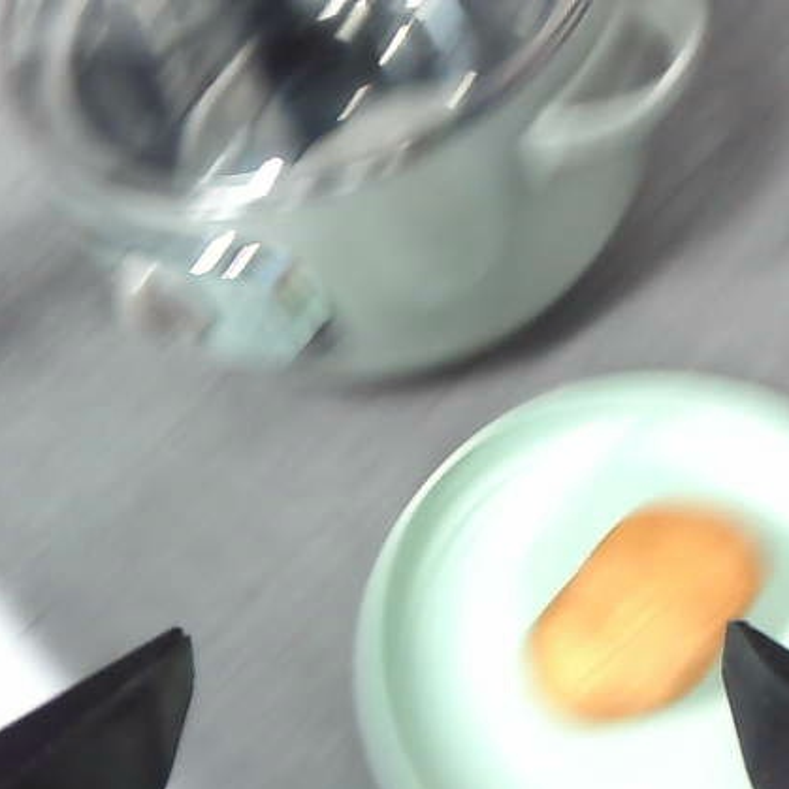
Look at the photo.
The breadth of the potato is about 5 cm.
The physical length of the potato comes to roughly 8 cm.
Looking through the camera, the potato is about 27 cm away.
